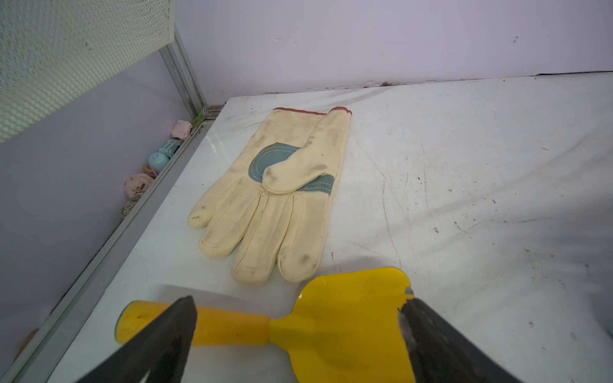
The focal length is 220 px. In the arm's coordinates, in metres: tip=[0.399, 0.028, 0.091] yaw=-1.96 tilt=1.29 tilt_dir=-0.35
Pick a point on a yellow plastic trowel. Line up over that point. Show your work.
Yellow plastic trowel: pixel (332, 318)
Where the gripper would land: (313, 351)
Error right in the image ≈ 0.014 m
Error up in the image ≈ 0.018 m
Image right, in the arm's axes = (cos(yaw), sin(yaw)) = (cos(-1.96), sin(-1.96)) = (-0.379, -0.925)
Image up, in the arm's axes = (-sin(yaw), cos(yaw)) = (0.925, -0.379)
Move = error right × image right + error up × image up = 0.014 × (-0.379, -0.925) + 0.018 × (0.925, -0.379) = (0.011, -0.020) m
New position = tip + move = (0.399, 0.028) + (0.011, -0.020) = (0.410, 0.008) m
Length of the move = √(0.011² + (-0.020)²) = 0.023 m
Already lined up (within 0.02 m)? 0.023 ≥ 0.02, so no
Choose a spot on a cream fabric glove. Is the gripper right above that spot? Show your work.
Cream fabric glove: pixel (278, 199)
Where the gripper would land: (313, 351)
Error right in the image ≈ -0.031 m
Error up in the image ≈ 0.120 m
Image right, in the arm's axes = (cos(yaw), sin(yaw)) = (cos(-1.96), sin(-1.96)) = (-0.379, -0.925)
Image up, in the arm's axes = (-sin(yaw), cos(yaw)) = (0.925, -0.379)
Move = error right × image right + error up × image up = -0.031 × (-0.379, -0.925) + 0.120 × (0.925, -0.379) = (0.123, -0.017) m
New position = tip + move = (0.399, 0.028) + (0.123, -0.017) = (0.522, 0.011) m
Length of the move = √(0.123² + (-0.017)²) = 0.124 m
Lined up (within 0.02 m)? 0.124 ≥ 0.02, so no
